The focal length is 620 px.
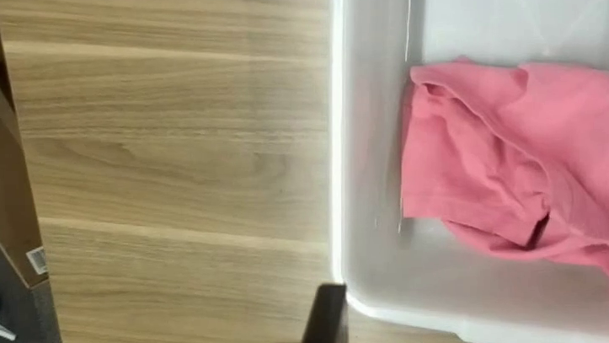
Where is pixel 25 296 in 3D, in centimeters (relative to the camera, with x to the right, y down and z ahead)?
(-73.4, 33.7, 175.9)

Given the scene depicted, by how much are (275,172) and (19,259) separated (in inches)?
40.90

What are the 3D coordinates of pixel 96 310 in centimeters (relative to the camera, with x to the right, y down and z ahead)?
(-20.9, 14.3, 66.0)

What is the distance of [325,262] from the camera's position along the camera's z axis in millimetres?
546

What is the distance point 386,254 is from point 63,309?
373 millimetres

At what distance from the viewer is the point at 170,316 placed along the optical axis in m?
0.628

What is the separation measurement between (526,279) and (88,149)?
407mm

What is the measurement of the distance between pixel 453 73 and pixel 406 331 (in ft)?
0.779

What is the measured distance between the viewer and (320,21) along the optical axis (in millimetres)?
486

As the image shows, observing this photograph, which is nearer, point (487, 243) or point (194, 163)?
point (487, 243)

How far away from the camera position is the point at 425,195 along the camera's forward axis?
444 mm

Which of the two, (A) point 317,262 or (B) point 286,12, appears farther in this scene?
(A) point 317,262

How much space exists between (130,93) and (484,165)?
12.43 inches

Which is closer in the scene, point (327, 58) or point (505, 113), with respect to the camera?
point (505, 113)

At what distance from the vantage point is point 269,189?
546 mm

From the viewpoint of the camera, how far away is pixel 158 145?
0.574m

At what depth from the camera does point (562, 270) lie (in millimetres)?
442

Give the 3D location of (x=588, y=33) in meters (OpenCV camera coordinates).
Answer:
(0.197, -0.097, 0.415)

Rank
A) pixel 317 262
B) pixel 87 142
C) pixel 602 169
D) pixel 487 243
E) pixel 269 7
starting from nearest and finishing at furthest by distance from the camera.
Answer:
1. pixel 602 169
2. pixel 487 243
3. pixel 269 7
4. pixel 317 262
5. pixel 87 142

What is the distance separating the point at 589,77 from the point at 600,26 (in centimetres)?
5.0

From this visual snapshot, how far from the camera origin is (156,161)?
580mm

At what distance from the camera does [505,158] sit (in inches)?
16.17

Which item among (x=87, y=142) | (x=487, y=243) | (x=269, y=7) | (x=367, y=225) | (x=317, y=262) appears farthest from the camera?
(x=87, y=142)
